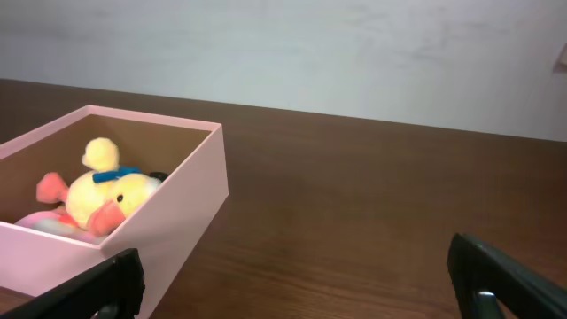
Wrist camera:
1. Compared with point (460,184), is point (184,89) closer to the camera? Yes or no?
no
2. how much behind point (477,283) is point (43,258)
Approximately 12.7 cm.
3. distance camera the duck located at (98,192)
Somewhere near 27.5 cm.
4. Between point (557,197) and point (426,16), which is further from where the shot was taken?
I think point (426,16).
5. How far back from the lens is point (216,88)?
It's 64.8 cm away.
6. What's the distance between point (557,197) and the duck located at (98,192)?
~58.0 cm
